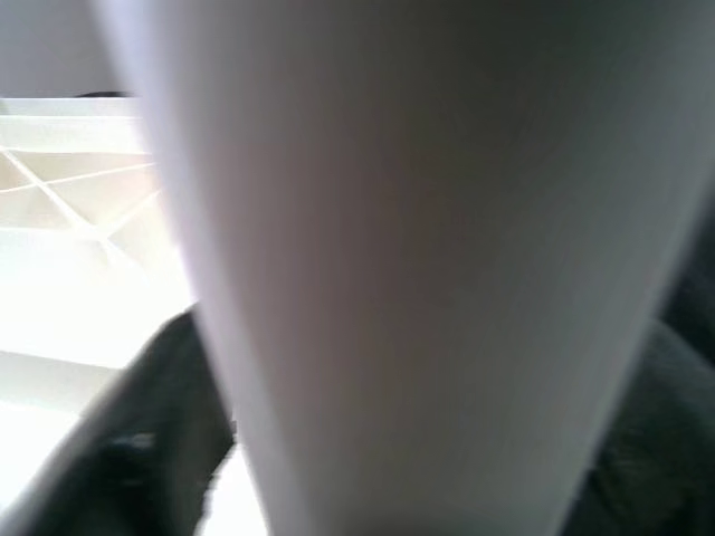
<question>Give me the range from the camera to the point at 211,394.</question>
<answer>6.7 cm.</answer>
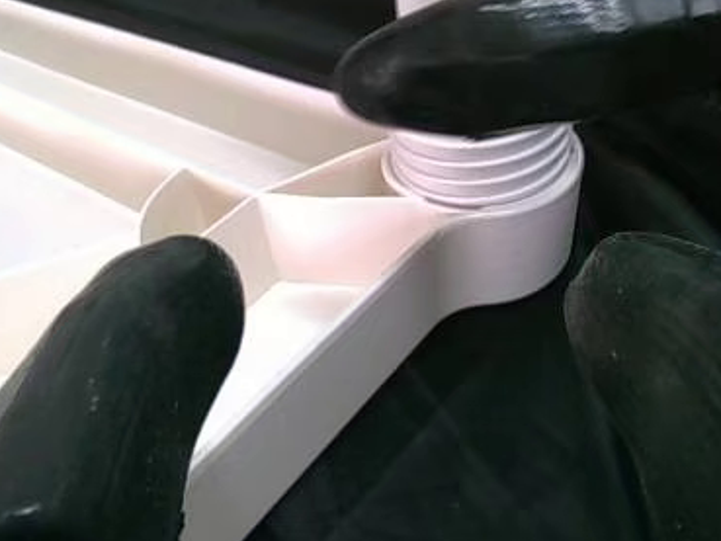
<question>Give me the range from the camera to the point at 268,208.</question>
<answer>21.8 cm.</answer>
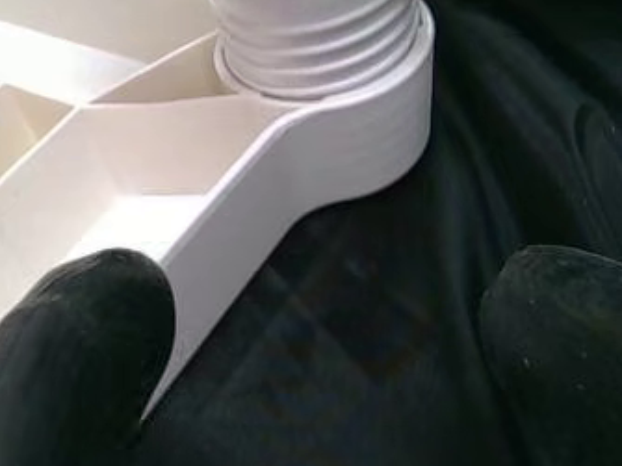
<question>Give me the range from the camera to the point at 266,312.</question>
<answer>18.6 cm.</answer>
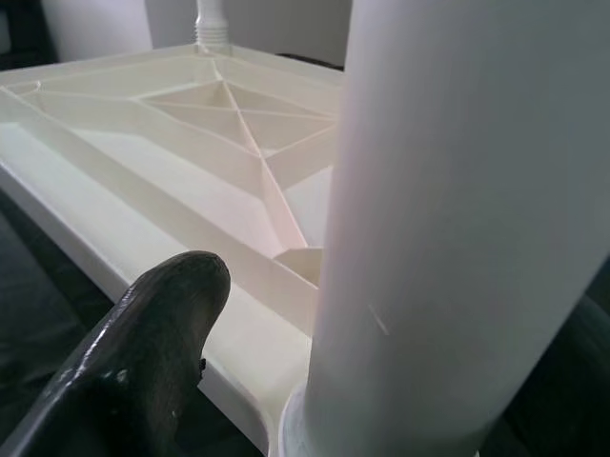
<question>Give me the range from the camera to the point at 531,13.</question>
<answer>3.8 cm.</answer>
